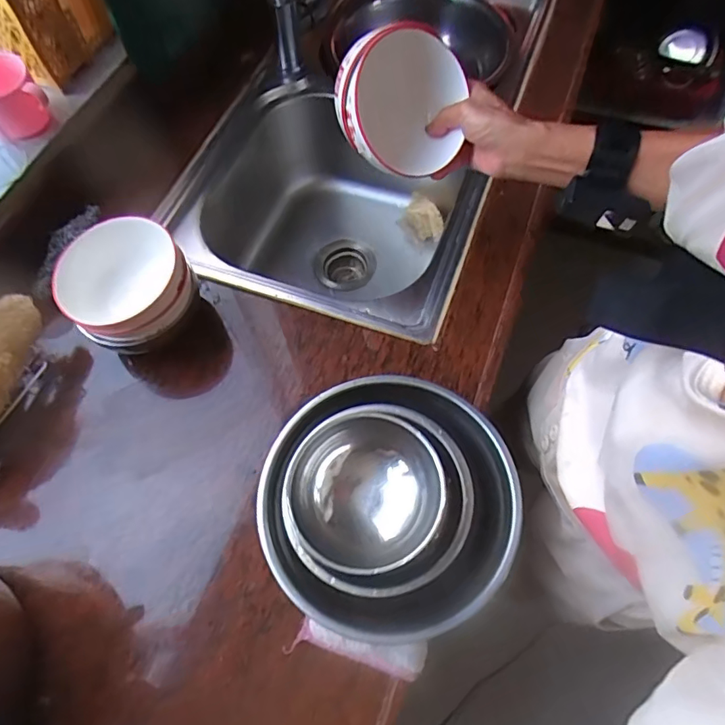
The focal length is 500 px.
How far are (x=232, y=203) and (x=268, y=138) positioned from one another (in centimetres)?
12.6

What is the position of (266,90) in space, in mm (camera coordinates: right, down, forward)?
(-155, -441, 808)

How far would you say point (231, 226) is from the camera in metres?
0.840

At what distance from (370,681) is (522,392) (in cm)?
52.6

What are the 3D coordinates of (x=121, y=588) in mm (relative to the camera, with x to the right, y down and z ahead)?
(-233, 218, 481)

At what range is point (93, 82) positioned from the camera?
681 mm

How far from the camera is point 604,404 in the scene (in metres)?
0.372

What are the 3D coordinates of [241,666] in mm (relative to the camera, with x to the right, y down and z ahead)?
(-109, 272, 447)

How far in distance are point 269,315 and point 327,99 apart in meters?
0.460

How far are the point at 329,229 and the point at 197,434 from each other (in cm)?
55.2

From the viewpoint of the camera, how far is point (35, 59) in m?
0.618

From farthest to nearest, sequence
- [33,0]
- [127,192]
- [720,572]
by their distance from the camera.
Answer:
[127,192] → [33,0] → [720,572]

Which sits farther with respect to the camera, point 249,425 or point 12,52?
point 12,52

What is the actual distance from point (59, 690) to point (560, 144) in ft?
2.198

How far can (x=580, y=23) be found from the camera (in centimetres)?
81.2

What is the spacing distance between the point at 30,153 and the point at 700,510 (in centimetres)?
77.9

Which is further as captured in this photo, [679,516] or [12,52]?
[12,52]

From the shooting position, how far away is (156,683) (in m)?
0.449

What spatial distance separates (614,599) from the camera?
446 mm

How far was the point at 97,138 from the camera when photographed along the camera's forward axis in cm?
68.0

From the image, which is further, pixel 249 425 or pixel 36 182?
pixel 36 182

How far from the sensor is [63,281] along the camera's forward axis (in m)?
0.547

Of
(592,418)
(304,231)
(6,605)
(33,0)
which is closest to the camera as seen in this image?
(592,418)
